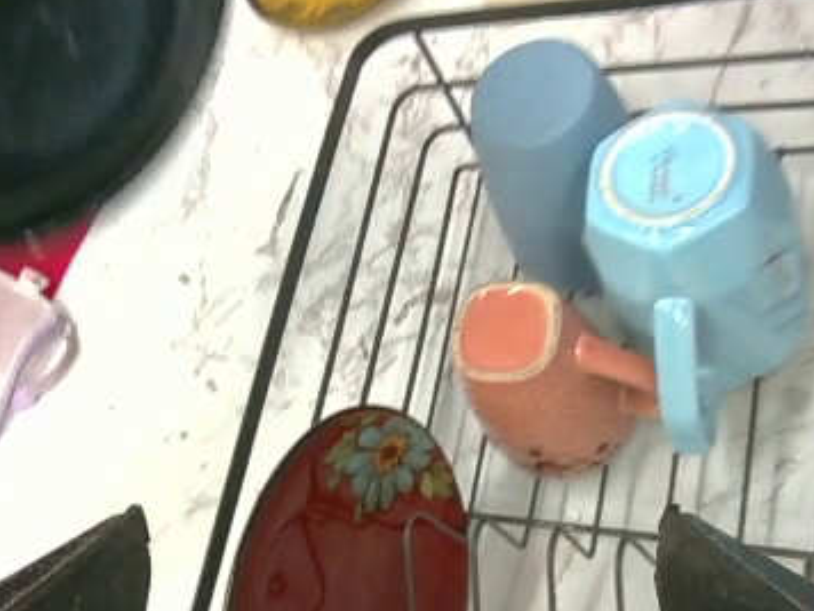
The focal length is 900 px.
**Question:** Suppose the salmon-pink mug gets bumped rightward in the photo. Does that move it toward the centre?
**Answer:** no

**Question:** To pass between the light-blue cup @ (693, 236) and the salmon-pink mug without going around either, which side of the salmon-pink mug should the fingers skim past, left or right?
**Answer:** right

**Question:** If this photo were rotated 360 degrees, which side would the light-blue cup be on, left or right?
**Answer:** right

